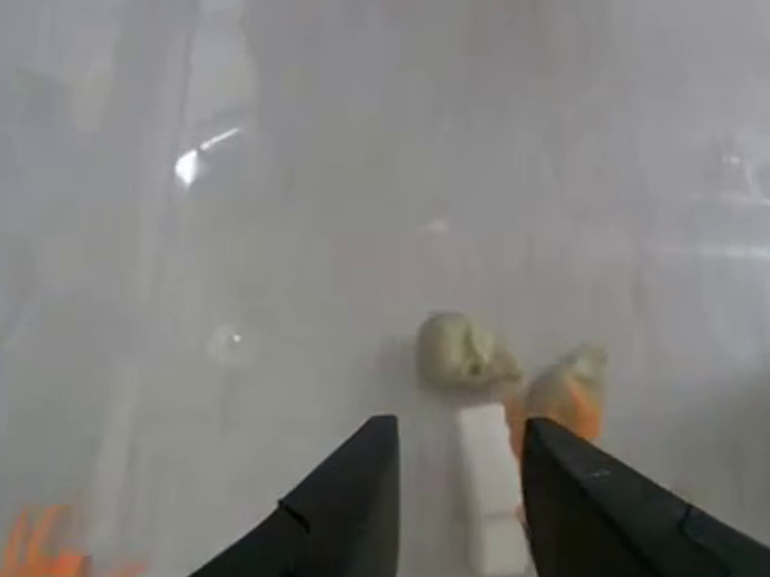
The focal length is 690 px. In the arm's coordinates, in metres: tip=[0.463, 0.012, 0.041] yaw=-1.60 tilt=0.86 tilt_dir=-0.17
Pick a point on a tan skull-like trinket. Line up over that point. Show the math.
Tan skull-like trinket: pixel (463, 348)
Where the gripper would land: (432, 520)
Offset right in the image ≈ 0.008 m
Offset up in the image ≈ 0.039 m
Image right, in the arm's axes = (cos(yaw), sin(yaw)) = (cos(-1.60), sin(-1.60)) = (-0.029, -1.000)
Image up, in the arm's axes = (-sin(yaw), cos(yaw)) = (1.000, -0.029)
Move = offset right × image right + offset up × image up = 0.008 × (-0.029, -1.000) + 0.039 × (1.000, -0.029) = (0.039, -0.009) m
New position = tip + move = (0.463, 0.012) + (0.039, -0.009) = (0.502, 0.003) m
Distance to move = √(0.039² + (-0.009)²) = 0.040 m
Already lined up (within 0.02 m)? 0.040 ≥ 0.02, so no
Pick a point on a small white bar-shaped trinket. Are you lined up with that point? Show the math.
Small white bar-shaped trinket: pixel (484, 488)
Where the gripper would land: (432, 520)
Offset right in the image ≈ 0.011 m
Offset up in the image ≈ 0.006 m
Image right, in the arm's axes = (cos(yaw), sin(yaw)) = (cos(-1.60), sin(-1.60)) = (-0.029, -1.000)
Image up, in the arm's axes = (-sin(yaw), cos(yaw)) = (1.000, -0.029)
Move = offset right × image right + offset up × image up = 0.011 × (-0.029, -1.000) + 0.006 × (1.000, -0.029) = (0.006, -0.011) m
New position = tip + move = (0.463, 0.012) + (0.006, -0.011) = (0.469, 0.001) m
Distance to move = √(0.006² + (-0.011)²) = 0.013 m
Lined up (within 0.02 m)? 0.013 < 0.02, so yes
